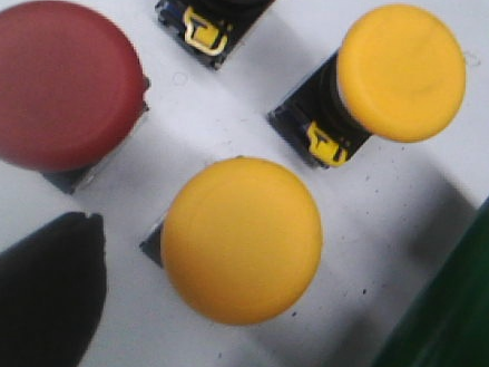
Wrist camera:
If the camera were pointing due north, would the red button seen at (51, 88) be west or east of the yellow button seen at (242, 233)?
West.

Suppose the red button seen at (51, 88) stays put and the yellow button seen at (242, 233) gets nudged away from it. Seen from the camera, does the yellow button seen at (242, 233) slide right or left?
Right.

In standard image coordinates, where y grows downward, which of the red button seen at (51, 88) or the yellow button seen at (242, 233) has the larger y value?
The yellow button.

